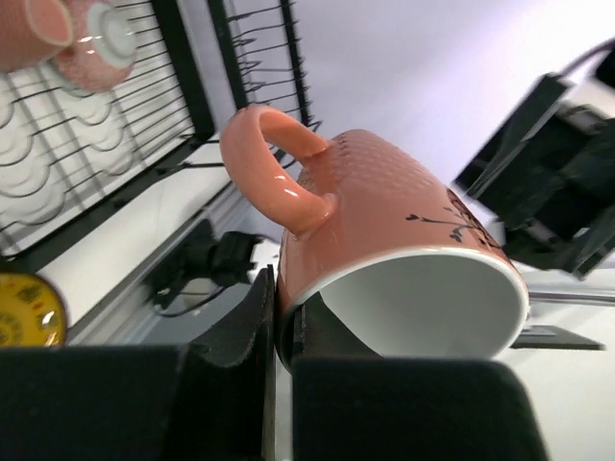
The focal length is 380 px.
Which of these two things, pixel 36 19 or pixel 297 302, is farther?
pixel 36 19

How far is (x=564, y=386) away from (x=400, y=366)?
134.0cm

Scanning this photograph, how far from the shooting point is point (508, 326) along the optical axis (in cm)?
12.2

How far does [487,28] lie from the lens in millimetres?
613

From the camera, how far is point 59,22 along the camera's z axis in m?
0.336

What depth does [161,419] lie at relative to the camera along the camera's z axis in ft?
0.101

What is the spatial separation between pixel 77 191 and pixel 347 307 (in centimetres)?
42.8

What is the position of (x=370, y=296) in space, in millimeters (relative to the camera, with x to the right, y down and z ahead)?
(28, 28, 165)

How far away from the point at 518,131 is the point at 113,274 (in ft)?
1.720

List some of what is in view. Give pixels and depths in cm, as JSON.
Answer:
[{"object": "patterned pink mug", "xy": [385, 207], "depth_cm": 11.0}]

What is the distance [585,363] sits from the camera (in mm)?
1012

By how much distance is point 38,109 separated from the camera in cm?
41.1

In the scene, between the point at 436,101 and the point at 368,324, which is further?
the point at 436,101

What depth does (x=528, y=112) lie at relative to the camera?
0.843 feet

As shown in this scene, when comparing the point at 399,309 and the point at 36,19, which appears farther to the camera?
the point at 36,19

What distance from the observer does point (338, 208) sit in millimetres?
116

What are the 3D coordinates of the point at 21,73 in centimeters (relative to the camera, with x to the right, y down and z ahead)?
(-30.1, -16.9, 39.4)

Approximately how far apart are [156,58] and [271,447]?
647 millimetres
